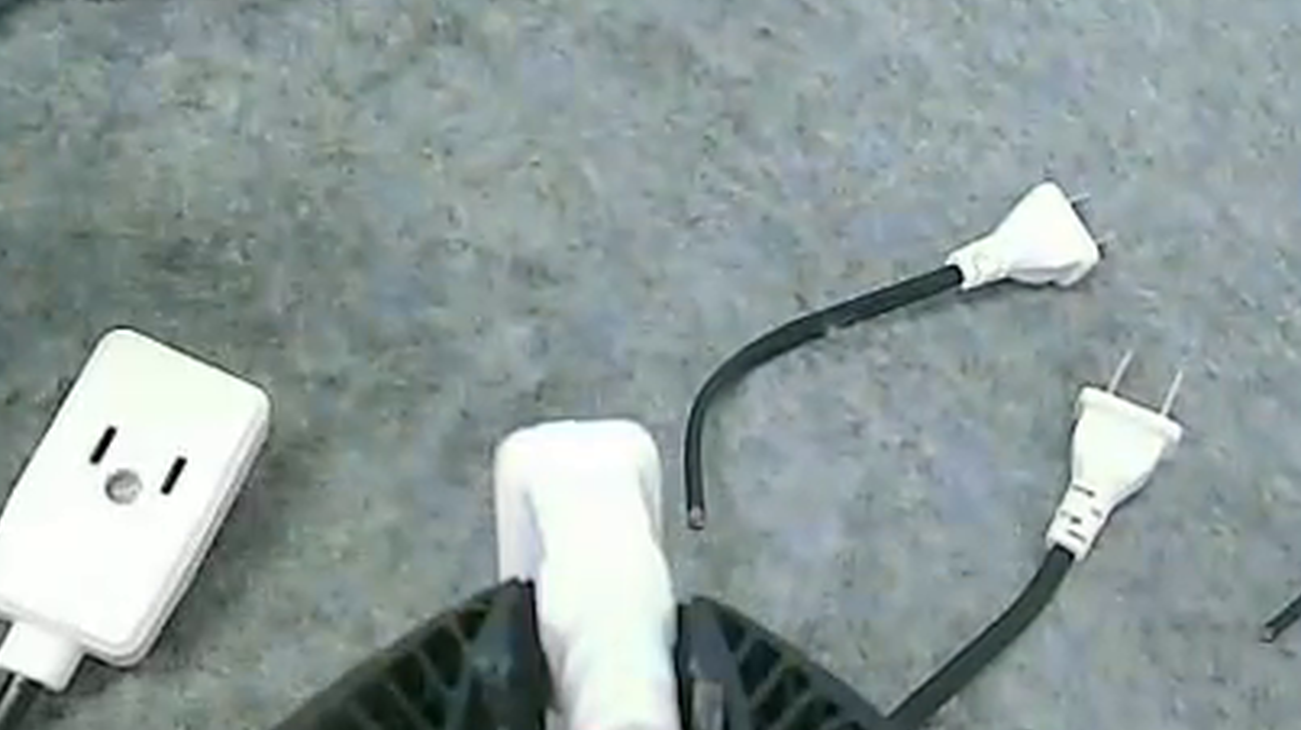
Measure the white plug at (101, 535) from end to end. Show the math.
True size ≈ 5.6 cm
Endpoints: (23, 675), (200, 359)
Apparent size = √((200 − 23)² + (675 − 359)²) = 362 px
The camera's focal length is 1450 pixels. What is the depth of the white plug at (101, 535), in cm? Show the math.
Depth = focal length × true size ÷ apparent size = 1450 × 5.6 ÷ 362 = 22.4 cm
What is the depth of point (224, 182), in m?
0.286
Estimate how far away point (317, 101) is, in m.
0.302
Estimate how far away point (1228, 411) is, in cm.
36.1
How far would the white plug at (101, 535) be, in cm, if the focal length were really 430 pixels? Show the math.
Depth = focal length × true size ÷ apparent size = 430 × 5.6 ÷ 362 = 6.7 cm
